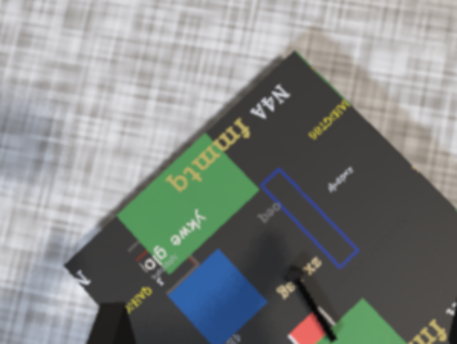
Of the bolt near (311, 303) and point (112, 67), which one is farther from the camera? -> Looks like point (112, 67).
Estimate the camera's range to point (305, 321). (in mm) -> Estimated at 215 mm.
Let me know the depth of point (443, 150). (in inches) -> Point (443, 150) sits about 9.4 in away.
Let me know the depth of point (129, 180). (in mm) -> Looks like 259 mm.
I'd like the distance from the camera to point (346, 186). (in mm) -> Around 224 mm.
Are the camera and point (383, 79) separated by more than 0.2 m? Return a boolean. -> True
